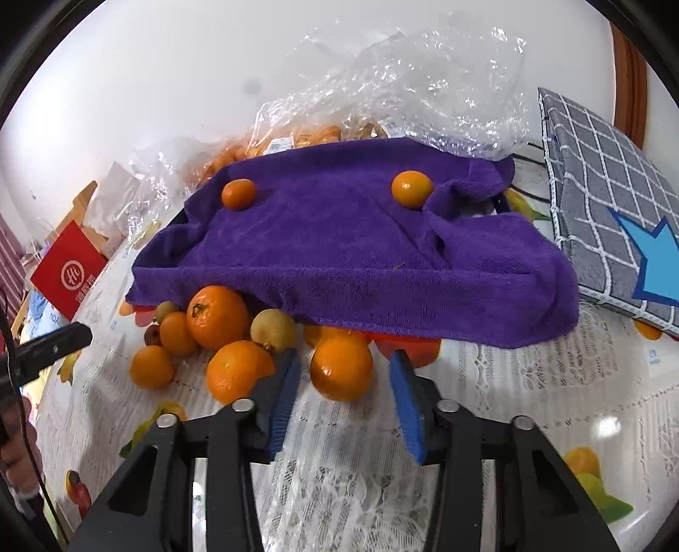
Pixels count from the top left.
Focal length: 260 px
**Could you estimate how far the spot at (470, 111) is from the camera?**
Its depth is about 21.8 cm.

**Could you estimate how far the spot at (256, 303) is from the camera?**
Its depth is about 16.4 cm.

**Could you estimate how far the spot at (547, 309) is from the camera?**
Its depth is about 10.7 cm.

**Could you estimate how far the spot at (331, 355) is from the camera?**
Its depth is about 11.5 cm.

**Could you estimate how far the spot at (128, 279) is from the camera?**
Its depth is about 26.0 cm.

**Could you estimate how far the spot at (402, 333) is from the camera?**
Its depth is about 14.3 cm.

